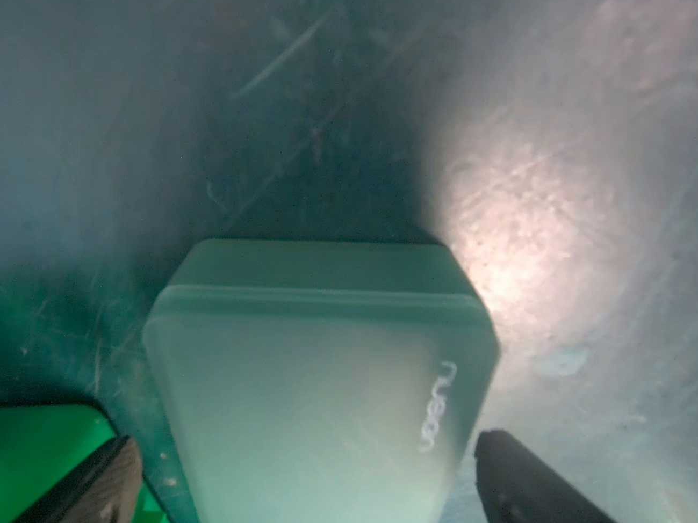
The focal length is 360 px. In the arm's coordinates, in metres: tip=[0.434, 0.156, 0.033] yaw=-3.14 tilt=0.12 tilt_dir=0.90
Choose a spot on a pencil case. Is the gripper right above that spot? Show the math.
Pencil case: at (321, 426)
Spot straight below the gripper: (301, 466)
Error right in the picture ≈ 0.004 m
Error up in the picture ≈ 0.021 m
Picture right, in the arm's axes = (cos(yaw), sin(yaw)) = (cos(-3.14), sin(-3.14)) = (-1.000, -0.002)
Picture up, in the arm's axes = (-sin(yaw), cos(yaw)) = (0.002, -1.000)
Move = error right × picture right + error up × picture up = 0.004 × (-1.000, -0.002) + 0.021 × (0.002, -1.000) = (-0.004, -0.021) m
New position = tip + move = (0.434, 0.156) + (-0.004, -0.021) = (0.430, 0.135) m
Length of the move = √((-0.004)² + (-0.021)²) = 0.021 m
Lined up (within 0.02 m)? 0.021 ≥ 0.02, so no
